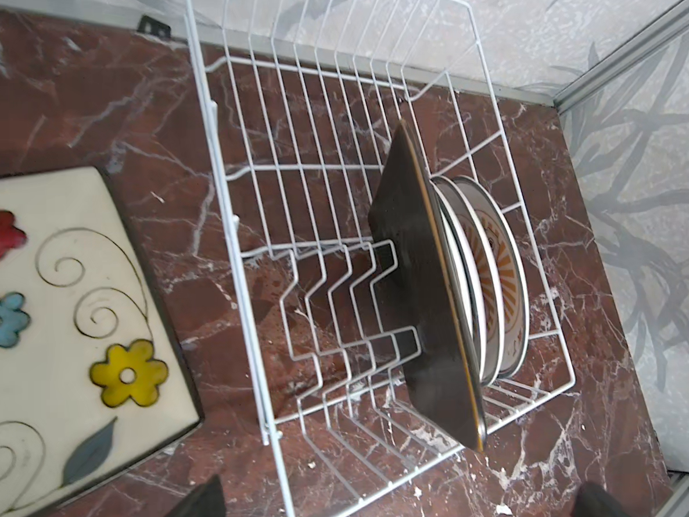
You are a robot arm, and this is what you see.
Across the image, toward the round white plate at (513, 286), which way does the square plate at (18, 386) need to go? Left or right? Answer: Right
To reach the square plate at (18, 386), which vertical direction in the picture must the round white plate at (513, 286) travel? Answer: Down
